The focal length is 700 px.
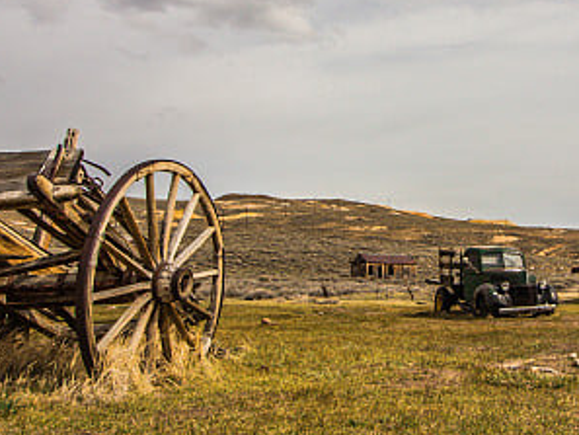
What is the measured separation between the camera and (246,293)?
34182 mm

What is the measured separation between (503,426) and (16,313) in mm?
7823

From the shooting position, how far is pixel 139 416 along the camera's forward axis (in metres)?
8.25

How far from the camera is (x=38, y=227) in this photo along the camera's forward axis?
478 inches

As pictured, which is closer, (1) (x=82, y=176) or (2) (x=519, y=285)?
(1) (x=82, y=176)

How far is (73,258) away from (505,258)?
16763mm

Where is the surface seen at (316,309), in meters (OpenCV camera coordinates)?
(1.17, 3.36, 25.82)

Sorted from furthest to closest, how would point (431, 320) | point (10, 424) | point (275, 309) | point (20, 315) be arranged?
point (275, 309), point (431, 320), point (20, 315), point (10, 424)

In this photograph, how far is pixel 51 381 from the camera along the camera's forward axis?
9.61 m

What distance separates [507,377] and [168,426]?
15.4ft

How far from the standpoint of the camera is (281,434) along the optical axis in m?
7.03

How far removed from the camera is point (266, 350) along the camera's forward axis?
1359 cm

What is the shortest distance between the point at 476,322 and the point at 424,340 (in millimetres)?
5545

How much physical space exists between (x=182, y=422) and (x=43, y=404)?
194cm

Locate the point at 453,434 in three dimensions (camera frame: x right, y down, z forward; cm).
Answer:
(161, 212, 666)

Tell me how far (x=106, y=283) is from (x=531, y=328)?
37.3 feet

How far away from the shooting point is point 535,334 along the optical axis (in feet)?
52.3

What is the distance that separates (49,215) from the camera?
9.35 m

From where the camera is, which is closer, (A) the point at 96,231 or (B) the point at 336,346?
(A) the point at 96,231

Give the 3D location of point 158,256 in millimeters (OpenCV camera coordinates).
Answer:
(-1809, 581, 11030)

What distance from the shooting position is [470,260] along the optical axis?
24.0 metres

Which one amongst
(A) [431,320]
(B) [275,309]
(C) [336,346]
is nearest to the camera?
(C) [336,346]

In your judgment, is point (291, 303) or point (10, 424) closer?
point (10, 424)
